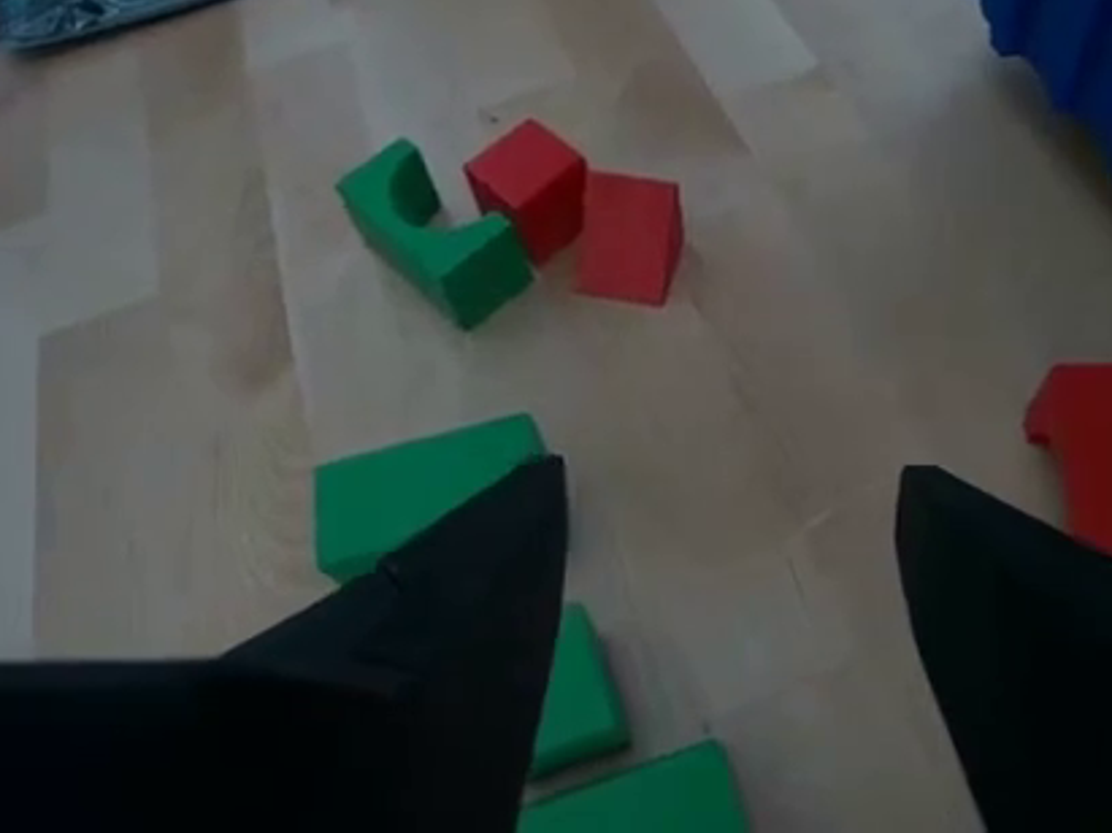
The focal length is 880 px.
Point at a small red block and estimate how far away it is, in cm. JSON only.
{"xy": [631, 242], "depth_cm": 28.4}
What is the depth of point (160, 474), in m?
0.27
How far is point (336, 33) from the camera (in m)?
0.38
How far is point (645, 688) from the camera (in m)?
0.23
